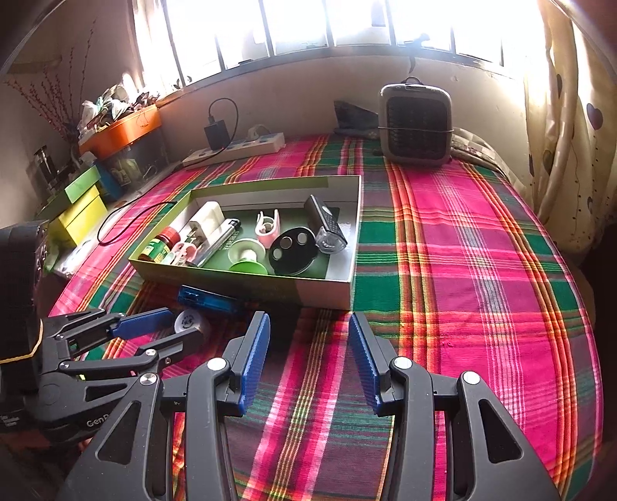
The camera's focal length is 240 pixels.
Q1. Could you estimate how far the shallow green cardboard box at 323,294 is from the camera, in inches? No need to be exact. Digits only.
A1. 6

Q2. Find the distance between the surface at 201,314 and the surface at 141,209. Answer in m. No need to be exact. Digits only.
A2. 0.38

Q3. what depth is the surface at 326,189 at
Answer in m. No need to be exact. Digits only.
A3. 0.26

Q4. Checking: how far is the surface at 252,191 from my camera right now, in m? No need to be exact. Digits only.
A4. 0.29

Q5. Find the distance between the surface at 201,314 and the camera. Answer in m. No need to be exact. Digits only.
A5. 0.17

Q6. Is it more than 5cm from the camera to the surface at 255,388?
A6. Yes

